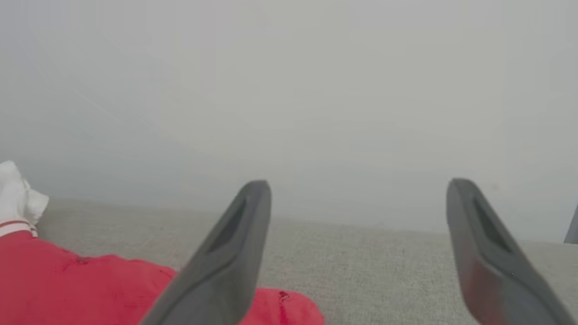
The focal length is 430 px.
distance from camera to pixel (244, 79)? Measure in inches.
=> Approximately 20.0 in.
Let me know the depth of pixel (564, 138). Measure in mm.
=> Depth: 465 mm.
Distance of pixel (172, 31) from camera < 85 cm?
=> Yes.
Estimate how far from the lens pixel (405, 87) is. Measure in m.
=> That's 0.472 m.
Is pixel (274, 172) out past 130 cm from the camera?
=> No.
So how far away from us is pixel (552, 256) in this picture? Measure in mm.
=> Depth: 361 mm.
